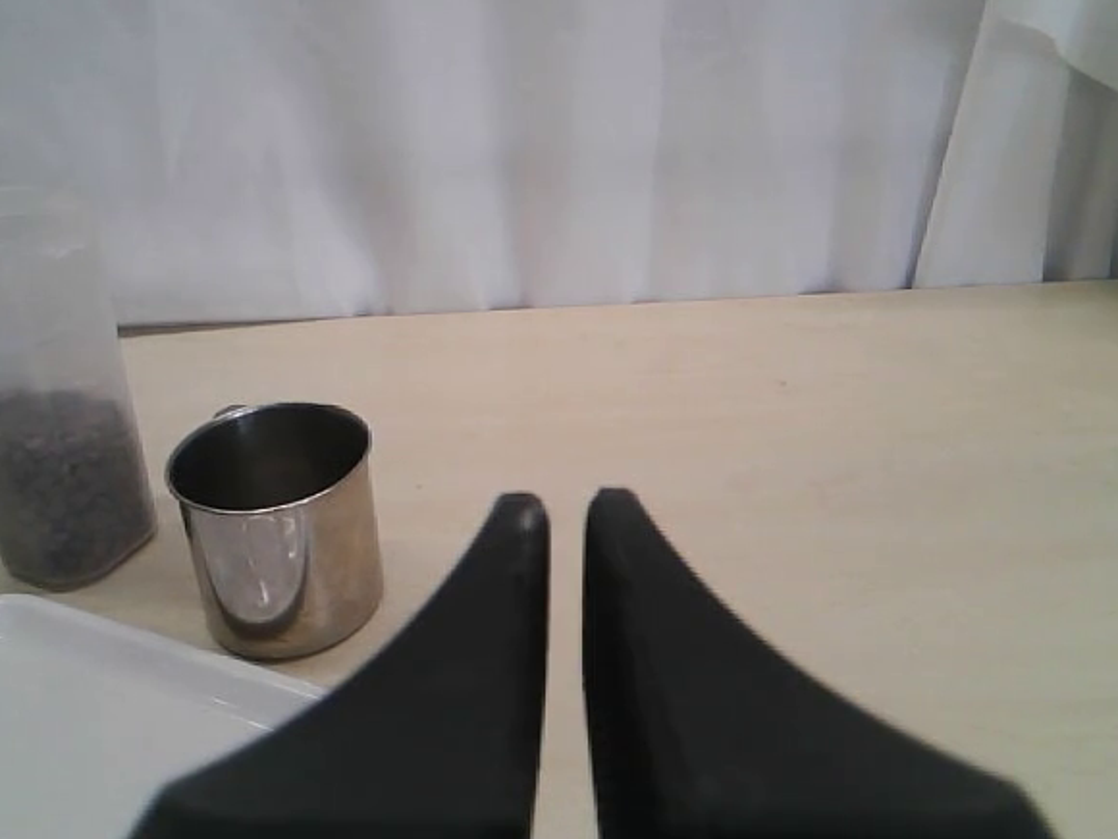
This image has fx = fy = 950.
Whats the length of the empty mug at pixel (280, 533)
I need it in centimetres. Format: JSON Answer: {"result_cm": 11}
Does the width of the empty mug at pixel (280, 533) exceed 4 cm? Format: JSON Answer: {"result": true}
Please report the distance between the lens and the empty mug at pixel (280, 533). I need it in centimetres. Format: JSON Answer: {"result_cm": 37}
